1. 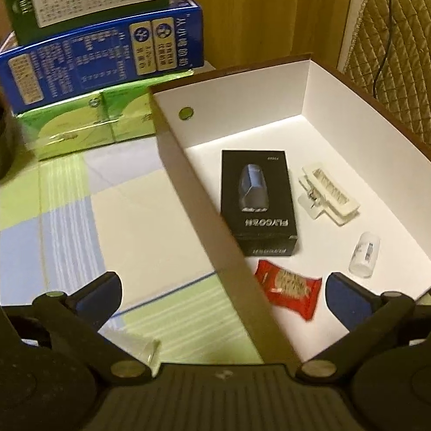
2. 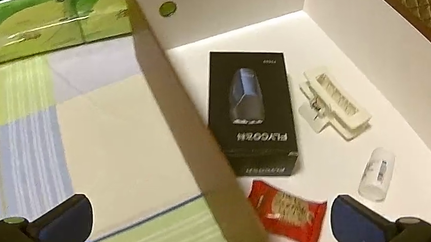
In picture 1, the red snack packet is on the right.
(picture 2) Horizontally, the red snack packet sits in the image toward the right.
